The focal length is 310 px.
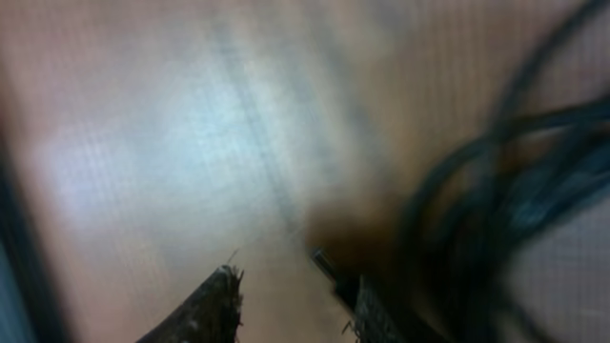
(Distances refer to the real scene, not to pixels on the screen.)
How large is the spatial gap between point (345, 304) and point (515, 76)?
9.3 cm

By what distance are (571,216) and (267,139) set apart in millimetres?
96

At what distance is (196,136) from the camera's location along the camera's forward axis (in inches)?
4.80

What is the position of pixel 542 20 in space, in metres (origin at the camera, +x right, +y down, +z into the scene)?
(0.062, -0.039, 0.079)

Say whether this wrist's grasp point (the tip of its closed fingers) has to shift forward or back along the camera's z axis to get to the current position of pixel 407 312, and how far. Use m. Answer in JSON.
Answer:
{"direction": "back", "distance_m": 0.029}

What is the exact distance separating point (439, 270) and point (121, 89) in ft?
0.464

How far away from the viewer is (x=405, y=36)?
0.297ft

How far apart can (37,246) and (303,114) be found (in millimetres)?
175

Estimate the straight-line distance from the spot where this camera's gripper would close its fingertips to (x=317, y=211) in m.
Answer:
0.027

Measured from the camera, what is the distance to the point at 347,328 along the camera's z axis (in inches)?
4.70

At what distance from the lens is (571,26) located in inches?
3.06

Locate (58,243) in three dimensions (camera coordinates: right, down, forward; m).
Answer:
(-0.132, 0.040, 0.166)

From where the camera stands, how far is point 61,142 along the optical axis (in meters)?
0.147

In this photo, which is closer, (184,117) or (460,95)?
(460,95)

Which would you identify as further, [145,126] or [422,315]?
[145,126]

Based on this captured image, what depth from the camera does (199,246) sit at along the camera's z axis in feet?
0.440

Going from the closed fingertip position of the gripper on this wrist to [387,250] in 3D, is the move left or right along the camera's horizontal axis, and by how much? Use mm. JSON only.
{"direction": "right", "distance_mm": 30}

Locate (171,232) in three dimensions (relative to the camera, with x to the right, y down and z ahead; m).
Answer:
(-0.059, 0.028, 0.138)

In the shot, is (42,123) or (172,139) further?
(42,123)

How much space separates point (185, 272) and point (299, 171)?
76 mm

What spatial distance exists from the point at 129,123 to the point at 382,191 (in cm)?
10.8

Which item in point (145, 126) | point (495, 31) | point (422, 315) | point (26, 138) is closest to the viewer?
point (495, 31)

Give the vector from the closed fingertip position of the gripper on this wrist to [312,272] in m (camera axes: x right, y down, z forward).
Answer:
(0.004, 0.004, 0.024)

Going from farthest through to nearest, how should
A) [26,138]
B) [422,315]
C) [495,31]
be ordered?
1. [26,138]
2. [422,315]
3. [495,31]

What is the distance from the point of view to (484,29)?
0.084 m

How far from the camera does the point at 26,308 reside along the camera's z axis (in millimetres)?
177

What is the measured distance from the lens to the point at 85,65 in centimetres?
13.2
